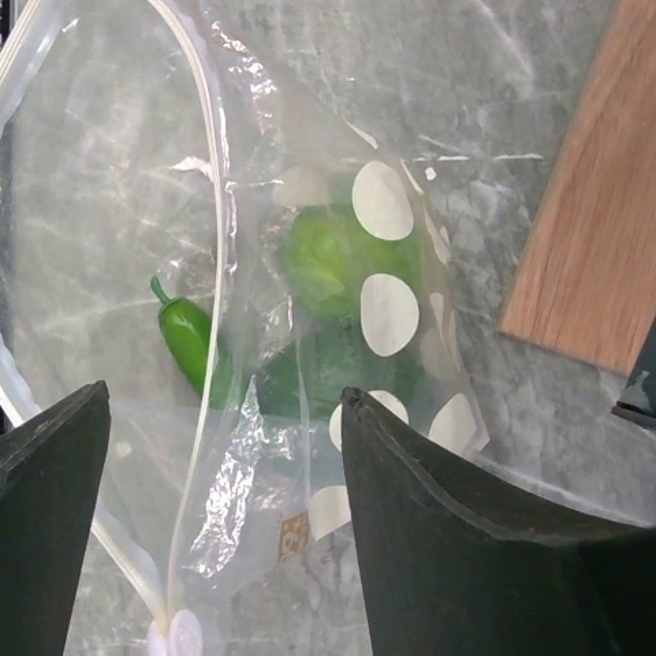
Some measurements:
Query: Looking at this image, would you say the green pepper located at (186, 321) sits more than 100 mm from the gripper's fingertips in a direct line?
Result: yes
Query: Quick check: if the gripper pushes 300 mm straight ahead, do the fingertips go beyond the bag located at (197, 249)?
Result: yes
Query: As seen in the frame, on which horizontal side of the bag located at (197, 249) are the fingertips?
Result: right
